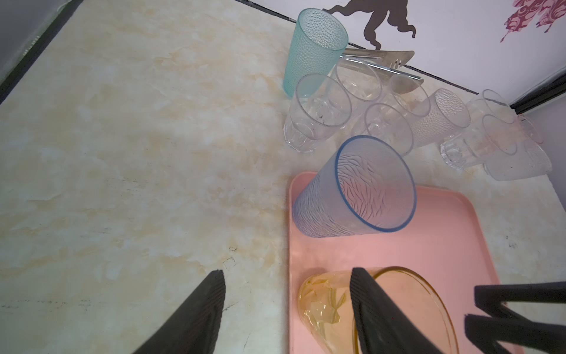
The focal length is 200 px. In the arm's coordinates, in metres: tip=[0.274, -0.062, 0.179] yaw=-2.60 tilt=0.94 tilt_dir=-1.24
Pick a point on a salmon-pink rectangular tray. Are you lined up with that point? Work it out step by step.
Salmon-pink rectangular tray: pixel (441, 247)
Spot straight below the gripper: (246, 275)
Error right in the image ~ 0.331 m
Error up in the image ~ 0.034 m
Image right, in the arm's axes = (cos(yaw), sin(yaw)) = (cos(-2.60), sin(-2.60)) = (-0.857, -0.516)
Image up, in the arm's axes = (-sin(yaw), cos(yaw)) = (0.516, -0.857)
Move = error right * image right + error up * image up = 0.331 * (-0.857, -0.516) + 0.034 * (0.516, -0.857) = (-0.266, -0.200) m
New position = tip + move = (0.274, -0.062) + (-0.266, -0.200) = (0.008, -0.262) m
Length of the move = sqrt((-0.266)**2 + (-0.200)**2) = 0.333 m
Lined up (within 0.02 m)? 0.333 >= 0.02, so no
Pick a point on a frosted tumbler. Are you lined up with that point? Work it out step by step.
Frosted tumbler: pixel (311, 57)
Spot straight below the gripper: (246, 275)
Error right in the image ~ 0.062 m
Error up in the image ~ 0.259 m
Image right, in the arm's axes = (cos(yaw), sin(yaw)) = (cos(-2.60), sin(-2.60)) = (-0.857, -0.516)
Image up, in the arm's axes = (-sin(yaw), cos(yaw)) = (0.516, -0.857)
Move = error right * image right + error up * image up = 0.062 * (-0.857, -0.516) + 0.259 * (0.516, -0.857) = (0.081, -0.254) m
New position = tip + move = (0.274, -0.062) + (0.081, -0.254) = (0.355, -0.316) m
Length of the move = sqrt(0.081**2 + (-0.254)**2) = 0.267 m
Lined up (within 0.02 m)? 0.267 >= 0.02, so no
